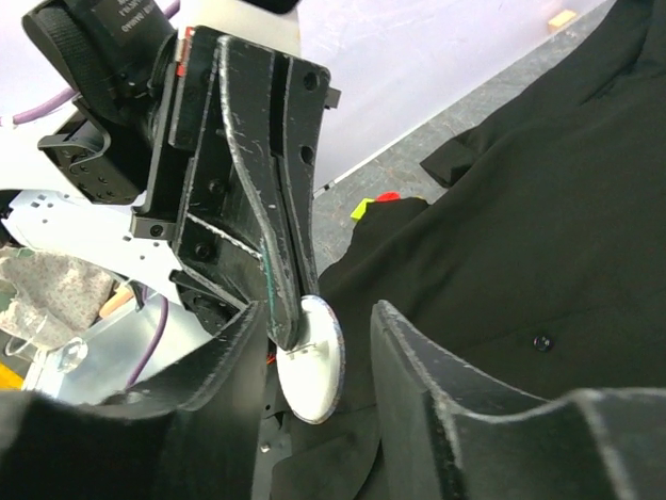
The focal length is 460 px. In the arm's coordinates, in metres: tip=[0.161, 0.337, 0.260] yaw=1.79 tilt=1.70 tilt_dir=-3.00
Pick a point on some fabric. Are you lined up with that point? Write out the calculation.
Fabric: at (590, 247)
Spot straight below the gripper: (331, 322)
Gap right in the picture ≈ 0.123 m
Gap up in the picture ≈ 0.192 m
Picture right, in the arm's axes = (cos(yaw), sin(yaw)) = (cos(1.79), sin(1.79)) = (-0.217, 0.976)
Picture up, in the arm's axes = (-sin(yaw), cos(yaw)) = (-0.976, -0.217)
Move = gap right × picture right + gap up × picture up = 0.123 × (-0.217, 0.976) + 0.192 × (-0.976, -0.217) = (-0.214, 0.078) m
Target = tip + move = (0.161, 0.337) + (-0.214, 0.078) = (-0.053, 0.415) m
Distance to move = √((-0.214)² + 0.078²) = 0.228 m
Lined up (within 0.02 m)? 0.228 ≥ 0.02, so no
